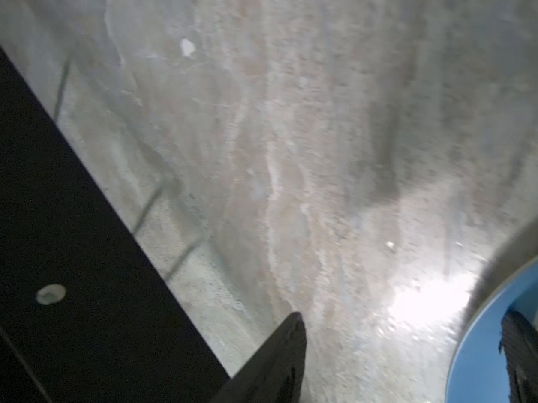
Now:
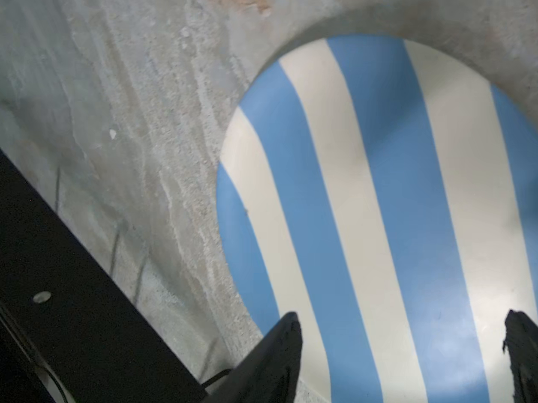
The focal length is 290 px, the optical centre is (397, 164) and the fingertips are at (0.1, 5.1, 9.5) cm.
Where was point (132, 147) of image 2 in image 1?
[223, 85]
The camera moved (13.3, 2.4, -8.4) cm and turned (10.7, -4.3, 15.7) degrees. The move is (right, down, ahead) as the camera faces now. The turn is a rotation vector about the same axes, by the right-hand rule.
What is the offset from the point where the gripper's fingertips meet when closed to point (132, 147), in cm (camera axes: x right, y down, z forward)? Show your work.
Match in image 1: (223, 85)
Lens distortion: small
With the camera's turn undone = (223, 85) rotated by (-10.7, 4.3, -15.7) degrees = (247, 186)
Disparity in x = 247 - 132 = 115 px
Pixels from centre = 247 - 397 = -150 px
Depth = (focal length * move right - pixels from centre * move ahead) / disparity = (290 * 13.3 - (-150) * (-8.4)) / 115 = (3857 - 1260) / 115 = 2597 / 115 = 22.6 cm
Right of the camera ~ -20.8 cm
Down from the camera ~ -1.2 cm
From the fingertips = (right, down, depth) - fingertips = (-20.8, -1.2, 22.6) - (0.1, 5.1, 9.5) = (-20.9, -6.3, 13.1) cm
Between the fingers? no
